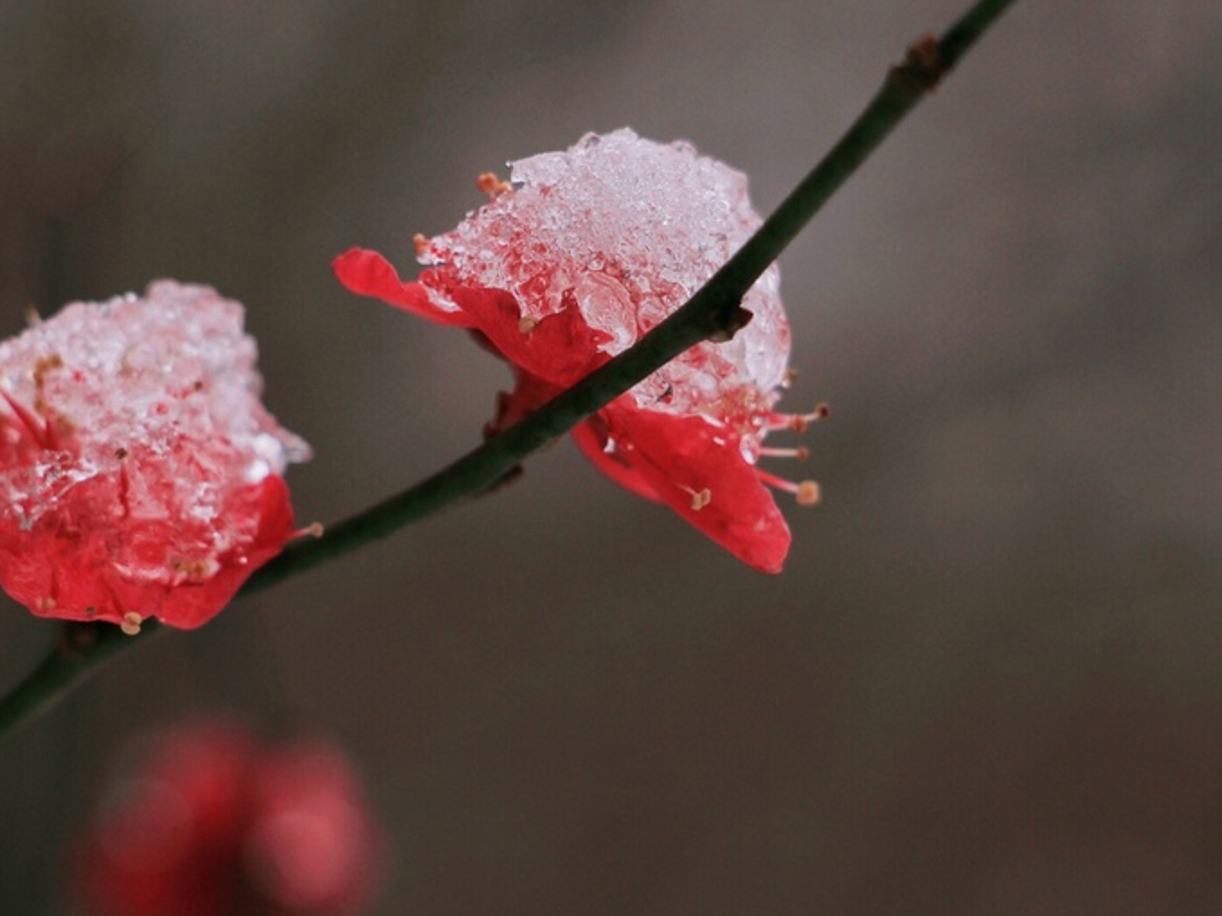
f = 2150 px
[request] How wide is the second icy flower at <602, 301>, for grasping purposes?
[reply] 2.0cm
